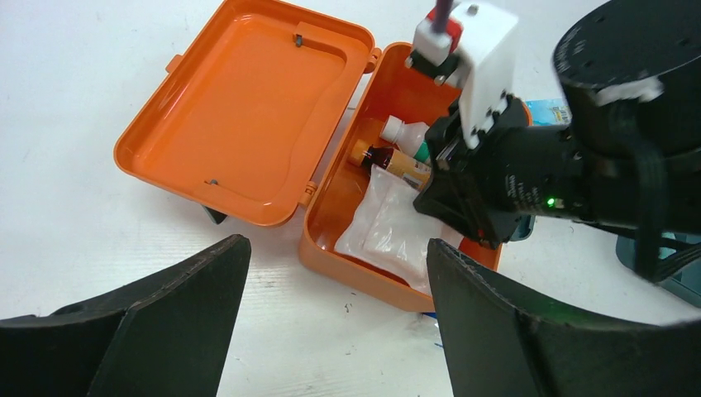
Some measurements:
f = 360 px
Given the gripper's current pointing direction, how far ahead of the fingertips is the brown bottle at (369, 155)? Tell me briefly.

Approximately 20.7 centimetres.

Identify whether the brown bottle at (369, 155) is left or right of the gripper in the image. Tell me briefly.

Easy: right.

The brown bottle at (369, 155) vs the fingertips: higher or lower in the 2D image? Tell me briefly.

The brown bottle at (369, 155) is higher in the 2D image.

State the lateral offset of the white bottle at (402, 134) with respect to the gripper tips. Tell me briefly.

Approximately 6.5 centimetres to the right.

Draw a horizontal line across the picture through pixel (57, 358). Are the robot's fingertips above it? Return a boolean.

True.

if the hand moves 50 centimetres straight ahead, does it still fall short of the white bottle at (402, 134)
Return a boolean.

False

